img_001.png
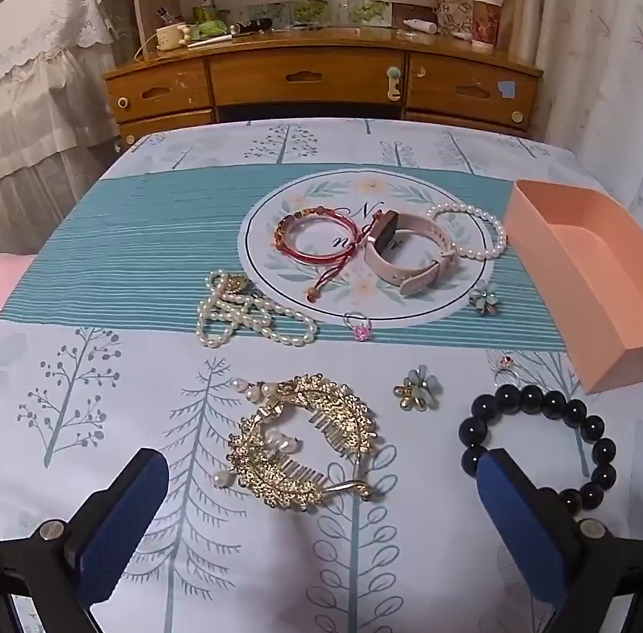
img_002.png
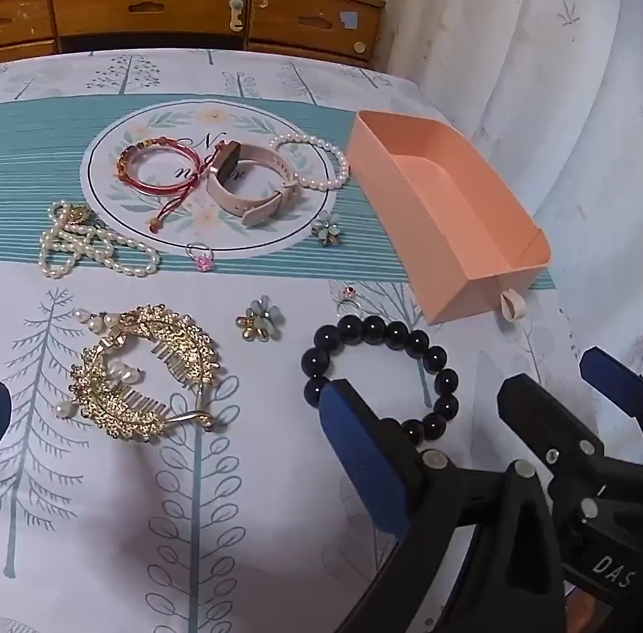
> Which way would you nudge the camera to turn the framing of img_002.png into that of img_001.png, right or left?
Left.
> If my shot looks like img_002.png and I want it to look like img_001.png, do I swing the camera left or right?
Left.
